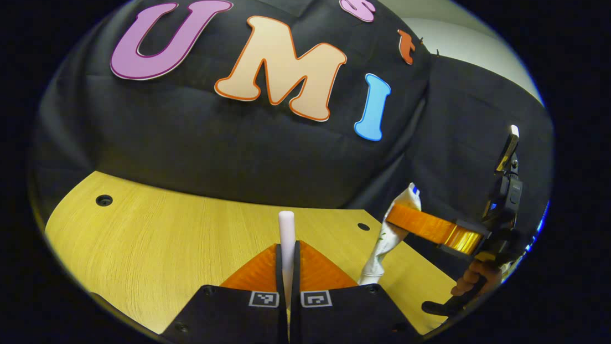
Quick one: the toothbrush @ (286, 231) or the desk @ (157, 236), which is farther out from the camera? Reply in plain English.
The desk is the farther one.

In the actual world, the surface at (353, 253) is how far from the surface at (429, 172) (m)? Reply in plain English.
Best guess: 0.57 m.

Distance from camera to the surface at (429, 172): does it exceed 1 m? (yes/no)
no

How much distance separates the camera from the surface at (232, 198) (m)? Reply in plain English.
About 0.51 m.

which one closer to camera, the surface at (226, 86) or the surface at (254, 163)? Reply in plain English.
I'd say the surface at (226, 86).

